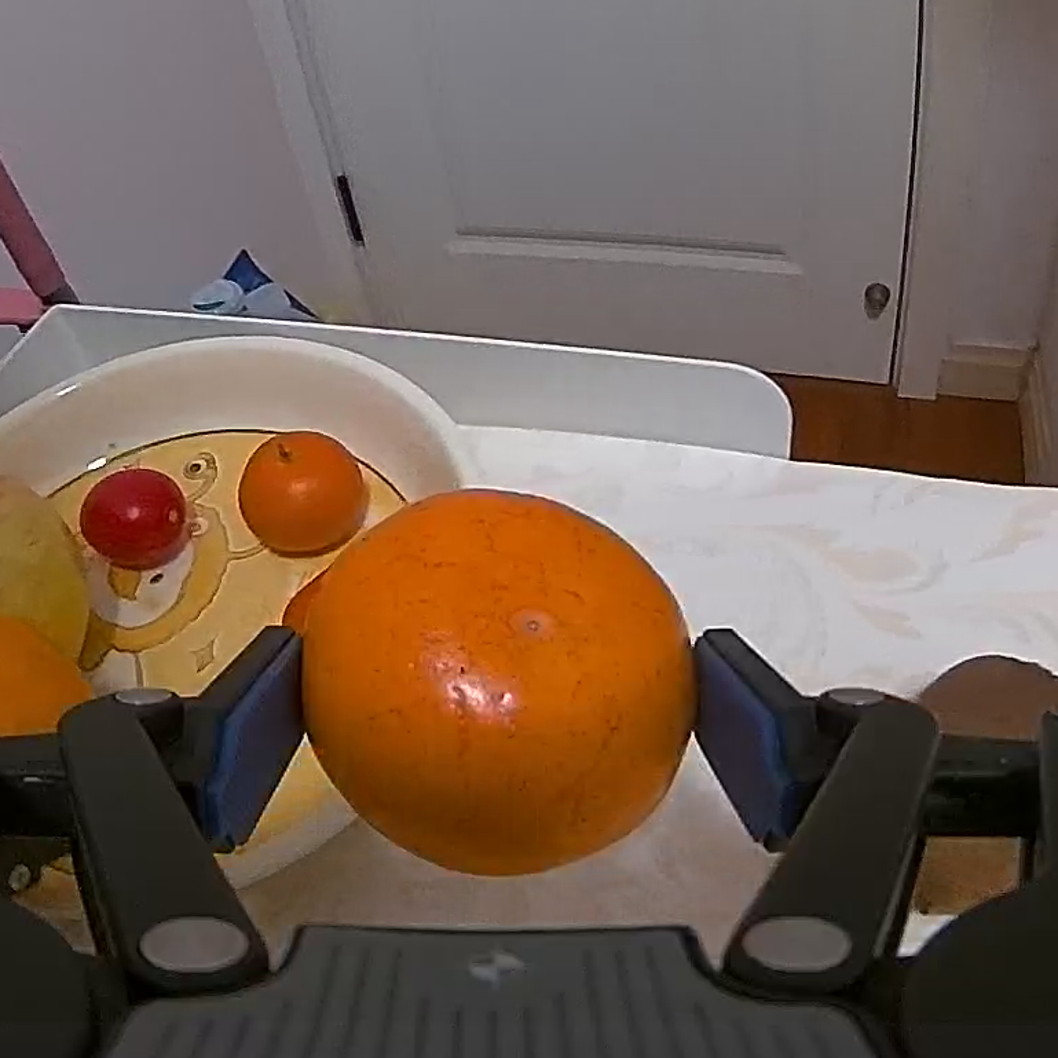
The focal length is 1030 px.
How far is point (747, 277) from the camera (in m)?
1.32
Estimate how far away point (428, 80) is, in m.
1.26
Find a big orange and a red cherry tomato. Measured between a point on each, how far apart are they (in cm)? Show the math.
Big orange: pixel (495, 666), depth ≈ 11.7 cm
Red cherry tomato: pixel (136, 511), depth ≈ 29.7 cm
Offset in the image plane ≈ 10.8 cm
Depth offset = 29.7 − 11.7 = 18.0 cm
Total distance = √(offset in the image plane² + depth offset²) = √(10.8² + 18.0²) = 21.0 cm
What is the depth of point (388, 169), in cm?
137.5
